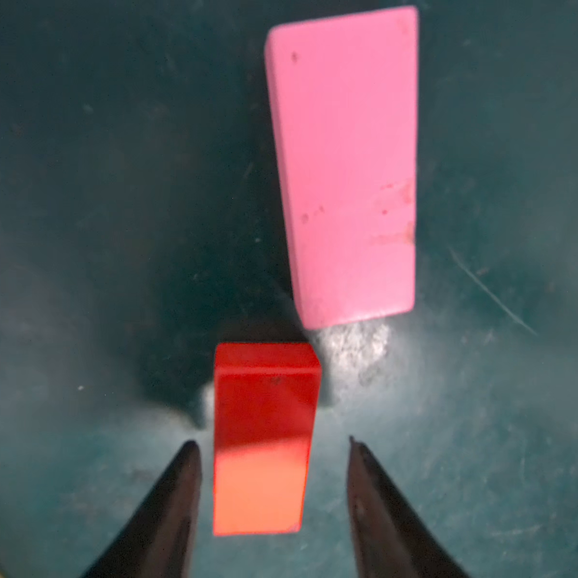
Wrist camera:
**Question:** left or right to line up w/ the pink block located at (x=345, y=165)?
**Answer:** right

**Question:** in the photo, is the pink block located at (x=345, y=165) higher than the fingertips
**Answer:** yes

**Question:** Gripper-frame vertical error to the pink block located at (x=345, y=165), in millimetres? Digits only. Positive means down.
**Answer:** -78

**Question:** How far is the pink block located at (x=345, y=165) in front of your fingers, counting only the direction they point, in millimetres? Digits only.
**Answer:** 5

